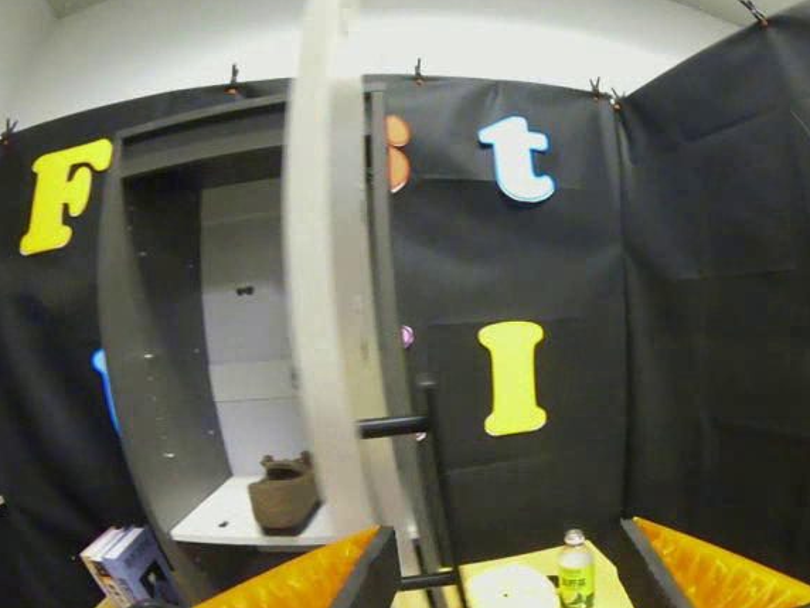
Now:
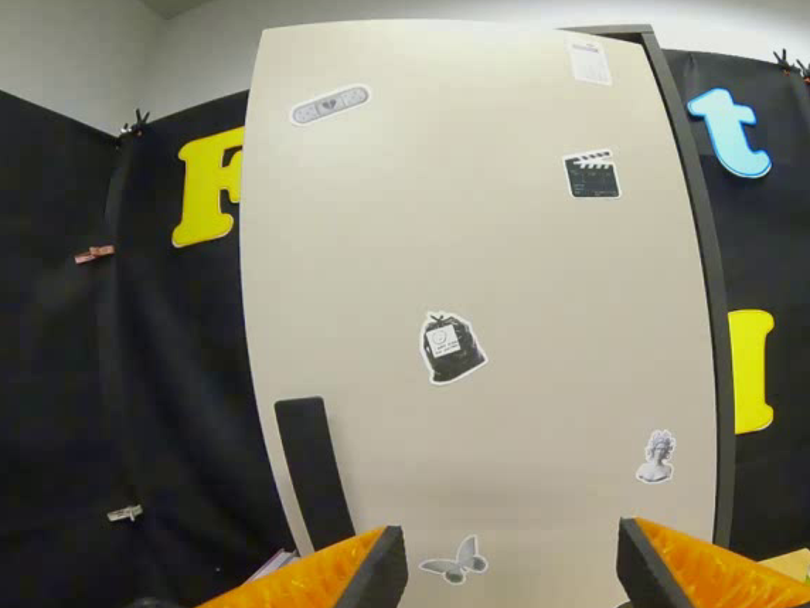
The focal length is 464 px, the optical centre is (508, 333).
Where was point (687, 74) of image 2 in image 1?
[488, 103]
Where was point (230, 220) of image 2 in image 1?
[69, 232]
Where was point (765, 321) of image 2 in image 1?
[534, 331]
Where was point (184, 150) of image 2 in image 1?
[38, 163]
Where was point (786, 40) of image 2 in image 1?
[612, 66]
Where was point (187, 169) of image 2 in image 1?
[38, 181]
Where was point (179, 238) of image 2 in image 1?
[25, 247]
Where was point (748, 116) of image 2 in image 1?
[540, 143]
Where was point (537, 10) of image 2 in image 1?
[363, 36]
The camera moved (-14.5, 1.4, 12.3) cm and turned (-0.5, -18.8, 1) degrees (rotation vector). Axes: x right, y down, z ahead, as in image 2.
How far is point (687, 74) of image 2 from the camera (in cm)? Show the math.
Match in image 1: (488, 103)
Lens distortion: too large to triangulate
Depth by eye ≈ 85.9 cm
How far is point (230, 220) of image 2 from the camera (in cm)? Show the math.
Match in image 1: (69, 232)
Lens distortion: too large to triangulate
Depth by eye ≈ 79.1 cm
